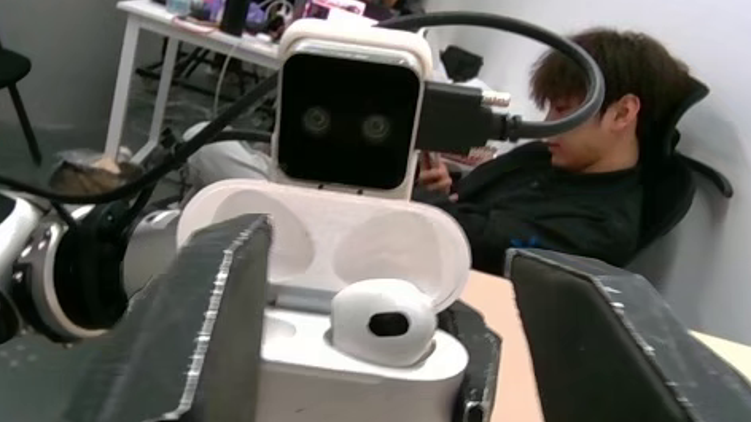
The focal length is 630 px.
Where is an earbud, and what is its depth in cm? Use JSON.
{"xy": [382, 317], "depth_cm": 11.6}
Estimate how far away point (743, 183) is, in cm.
98.9
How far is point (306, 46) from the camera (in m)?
0.179
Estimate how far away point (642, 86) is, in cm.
103.4
